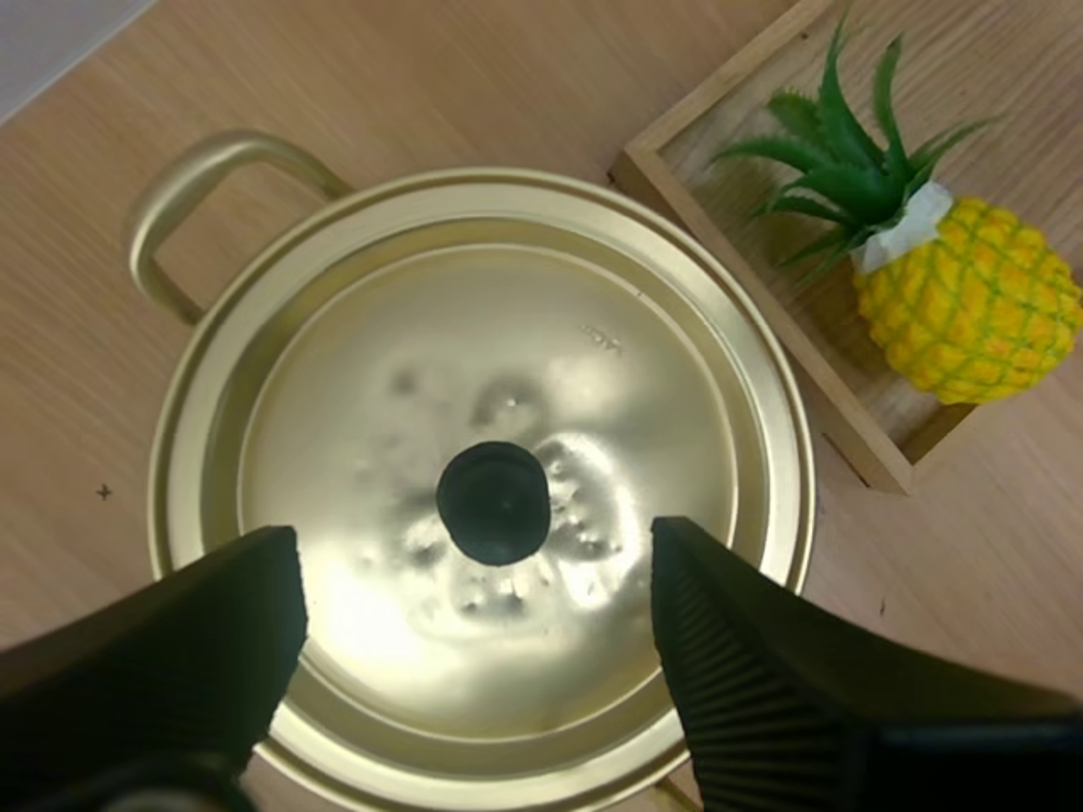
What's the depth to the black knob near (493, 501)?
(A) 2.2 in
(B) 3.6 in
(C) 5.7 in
C
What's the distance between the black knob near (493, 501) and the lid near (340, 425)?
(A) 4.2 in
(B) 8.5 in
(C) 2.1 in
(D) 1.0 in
C
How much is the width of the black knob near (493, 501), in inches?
1.0 in
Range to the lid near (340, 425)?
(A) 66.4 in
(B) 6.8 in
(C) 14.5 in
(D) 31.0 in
B
